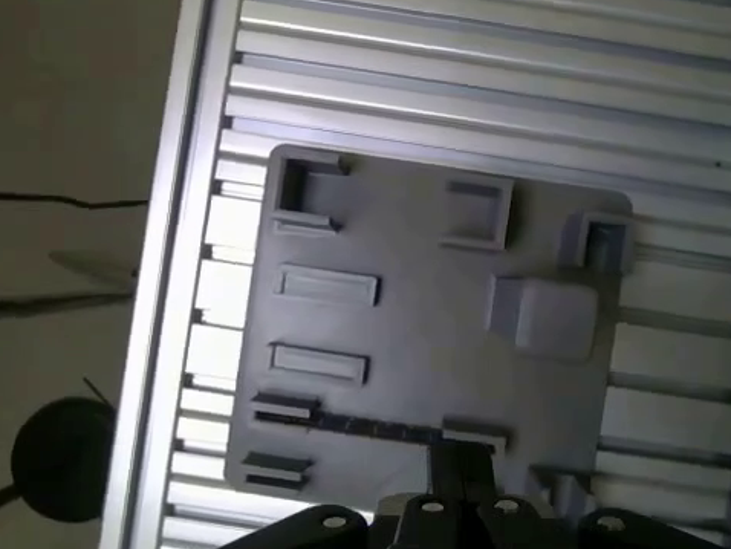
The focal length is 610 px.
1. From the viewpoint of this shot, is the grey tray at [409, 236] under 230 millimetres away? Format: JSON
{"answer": false}
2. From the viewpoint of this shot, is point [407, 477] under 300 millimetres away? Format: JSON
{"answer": false}
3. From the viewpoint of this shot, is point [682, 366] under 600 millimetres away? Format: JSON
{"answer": true}
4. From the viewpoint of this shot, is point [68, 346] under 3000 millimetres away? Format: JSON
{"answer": true}
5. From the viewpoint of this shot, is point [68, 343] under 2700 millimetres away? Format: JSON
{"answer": true}
